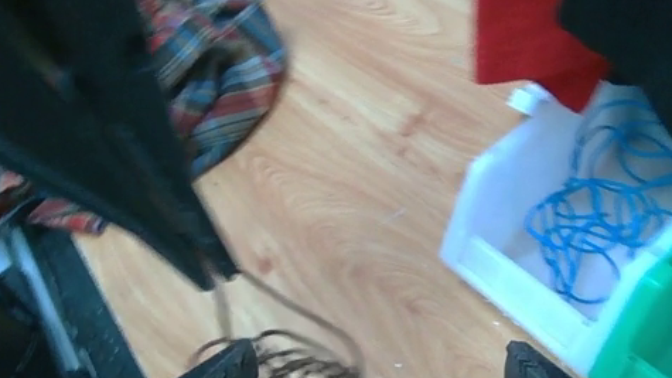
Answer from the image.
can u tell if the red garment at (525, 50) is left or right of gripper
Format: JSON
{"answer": "right"}
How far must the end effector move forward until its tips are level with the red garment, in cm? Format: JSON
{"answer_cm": 20.5}
